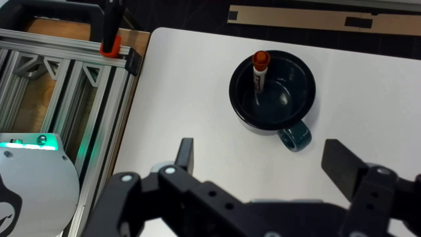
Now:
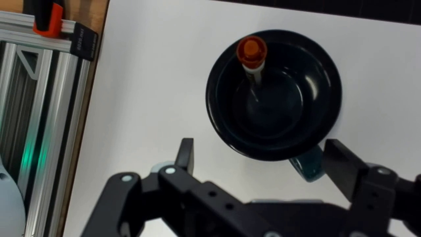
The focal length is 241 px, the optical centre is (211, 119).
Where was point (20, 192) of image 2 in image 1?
[76, 171]
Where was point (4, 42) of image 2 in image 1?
[74, 60]
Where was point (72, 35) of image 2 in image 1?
[127, 55]
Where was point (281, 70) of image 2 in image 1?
[275, 80]
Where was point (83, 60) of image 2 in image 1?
[130, 74]
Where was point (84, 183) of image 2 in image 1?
[123, 169]
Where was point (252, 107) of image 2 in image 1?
[256, 107]
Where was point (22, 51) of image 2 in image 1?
[87, 67]
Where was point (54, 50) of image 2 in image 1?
[112, 66]
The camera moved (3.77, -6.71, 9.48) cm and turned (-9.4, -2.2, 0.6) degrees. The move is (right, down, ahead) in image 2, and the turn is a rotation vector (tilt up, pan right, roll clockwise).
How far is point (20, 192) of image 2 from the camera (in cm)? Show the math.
Same point in image 1: (76, 171)
Lens distortion: small
With the camera's turn undone = (76, 171) rotated by (9.4, 2.2, -0.6) degrees = (91, 131)
Disparity in x = 91 - 20 = 71 px
Pixels from centre = 91 - 211 = -120 px
Depth = (focal length * move right - pixels from centre * move ahead) / disparity = (241 * 3.77 - (-120) * 9.48) / 71 = (908.57 - (-1137.6)) / 71 = 2046.17 / 71 = 28.8 cm
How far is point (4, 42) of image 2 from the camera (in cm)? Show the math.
Same point in image 1: (74, 60)
Lens distortion: small
With the camera's turn undone = (74, 60) rotated by (9.4, 2.2, -0.6) degrees = (78, 19)
Disparity in x = 78 - 4 = 74 px
Pixels from centre = 78 - 211 = -133 px
Depth = (focal length * move right - pixels from centre * move ahead) / disparity = (241 * 3.77 - (-133) * 9.48) / 74 = (908.57 - (-1260.84)) / 74 = 2169.41 / 74 = 29.3 cm
